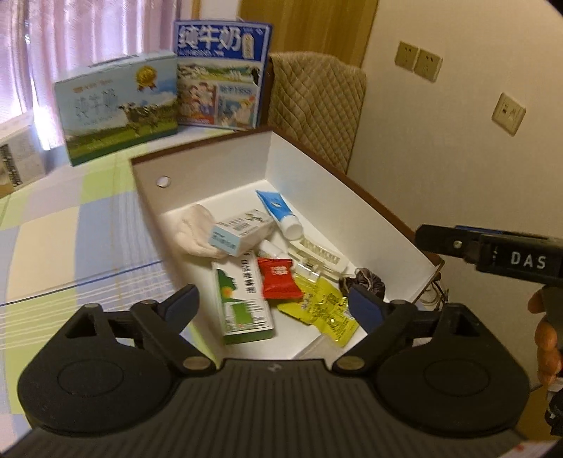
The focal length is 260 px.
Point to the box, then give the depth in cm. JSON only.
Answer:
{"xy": [369, 225], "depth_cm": 33.1}

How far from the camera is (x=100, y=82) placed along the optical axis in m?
0.374

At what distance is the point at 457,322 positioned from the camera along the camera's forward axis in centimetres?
7.4

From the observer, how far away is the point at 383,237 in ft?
1.044

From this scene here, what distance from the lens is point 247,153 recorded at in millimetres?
429

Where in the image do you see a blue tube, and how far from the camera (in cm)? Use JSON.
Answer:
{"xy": [277, 211], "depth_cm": 40.4}

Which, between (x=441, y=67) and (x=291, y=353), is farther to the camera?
(x=441, y=67)

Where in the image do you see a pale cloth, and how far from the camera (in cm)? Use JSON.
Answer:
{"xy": [195, 231], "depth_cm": 31.2}

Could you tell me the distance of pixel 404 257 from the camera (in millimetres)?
298

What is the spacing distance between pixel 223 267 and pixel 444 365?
11.17 inches

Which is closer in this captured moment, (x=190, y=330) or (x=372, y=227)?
(x=190, y=330)

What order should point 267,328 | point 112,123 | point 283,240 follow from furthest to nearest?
point 112,123 → point 283,240 → point 267,328

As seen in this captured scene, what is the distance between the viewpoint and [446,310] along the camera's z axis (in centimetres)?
8.0

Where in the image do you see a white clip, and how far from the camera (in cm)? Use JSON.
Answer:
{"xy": [318, 252], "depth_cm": 36.0}

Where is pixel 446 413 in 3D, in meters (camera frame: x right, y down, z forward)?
(0.037, 0.040, 0.036)

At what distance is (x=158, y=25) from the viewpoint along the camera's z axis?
0.946 metres

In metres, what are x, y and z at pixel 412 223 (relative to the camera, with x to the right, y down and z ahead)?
(0.494, -0.005, 0.851)

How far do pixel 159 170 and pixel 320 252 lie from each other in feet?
0.835

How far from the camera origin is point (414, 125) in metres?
0.728

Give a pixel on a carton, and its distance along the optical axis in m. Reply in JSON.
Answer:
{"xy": [241, 232], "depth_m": 0.298}

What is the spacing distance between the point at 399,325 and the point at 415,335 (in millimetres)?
12

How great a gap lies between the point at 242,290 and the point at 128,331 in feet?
0.712
